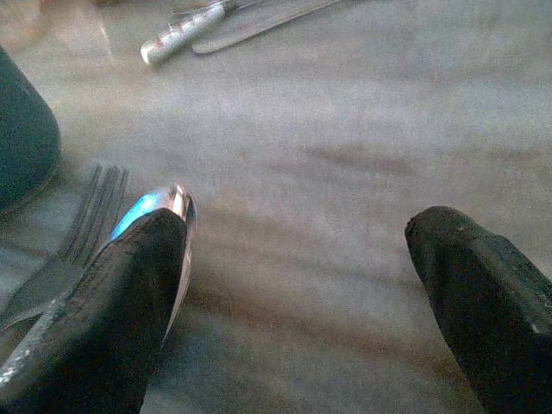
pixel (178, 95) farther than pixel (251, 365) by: 0.108 m
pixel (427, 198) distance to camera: 0.124 m
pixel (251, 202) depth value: 0.139 m
